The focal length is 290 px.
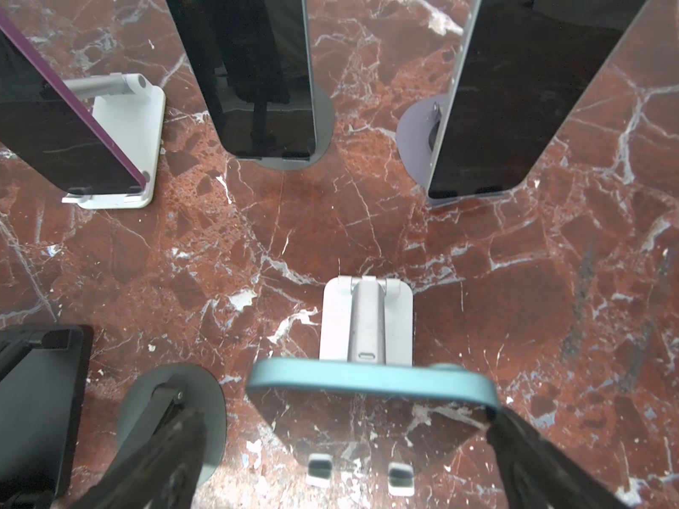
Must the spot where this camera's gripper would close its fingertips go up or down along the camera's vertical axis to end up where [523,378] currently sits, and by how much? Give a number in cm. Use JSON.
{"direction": "down", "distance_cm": 3.2}

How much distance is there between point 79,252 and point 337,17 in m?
0.305

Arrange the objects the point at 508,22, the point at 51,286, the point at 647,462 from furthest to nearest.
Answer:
the point at 51,286 → the point at 647,462 → the point at 508,22

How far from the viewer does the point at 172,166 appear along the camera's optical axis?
0.258 m

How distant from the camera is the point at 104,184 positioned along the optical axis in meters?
0.227

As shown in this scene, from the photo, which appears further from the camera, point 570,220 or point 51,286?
point 51,286

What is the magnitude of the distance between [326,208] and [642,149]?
0.261 metres

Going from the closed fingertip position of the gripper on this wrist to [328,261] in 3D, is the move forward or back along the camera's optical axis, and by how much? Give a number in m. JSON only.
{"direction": "forward", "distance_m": 0.137}

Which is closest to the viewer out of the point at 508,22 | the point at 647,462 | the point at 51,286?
the point at 508,22

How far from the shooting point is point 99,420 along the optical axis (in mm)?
219

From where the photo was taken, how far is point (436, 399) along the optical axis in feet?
0.240

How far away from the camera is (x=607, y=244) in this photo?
0.712 ft

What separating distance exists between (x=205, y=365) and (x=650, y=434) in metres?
0.317

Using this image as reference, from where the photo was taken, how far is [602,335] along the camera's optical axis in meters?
0.205

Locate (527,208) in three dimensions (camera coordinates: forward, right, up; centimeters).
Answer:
(22.7, 15.0, 3.4)

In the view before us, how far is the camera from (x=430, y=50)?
0.263m

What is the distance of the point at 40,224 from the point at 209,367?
19.7 centimetres

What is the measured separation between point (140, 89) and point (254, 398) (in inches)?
11.25

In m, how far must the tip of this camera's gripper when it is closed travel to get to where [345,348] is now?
0.117

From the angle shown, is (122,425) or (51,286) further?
(51,286)

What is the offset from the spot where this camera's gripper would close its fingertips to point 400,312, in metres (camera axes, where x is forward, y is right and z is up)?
(0.117, 0.044, 0.011)

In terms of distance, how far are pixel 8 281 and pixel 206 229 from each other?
17.3cm

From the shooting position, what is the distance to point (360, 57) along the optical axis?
0.875ft

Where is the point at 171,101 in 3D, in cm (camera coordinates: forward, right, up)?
(27.2, -15.7, 13.4)

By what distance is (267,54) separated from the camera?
161 mm

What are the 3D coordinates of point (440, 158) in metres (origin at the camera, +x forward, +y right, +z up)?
(0.182, 0.064, 0.057)

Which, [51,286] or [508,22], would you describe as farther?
[51,286]
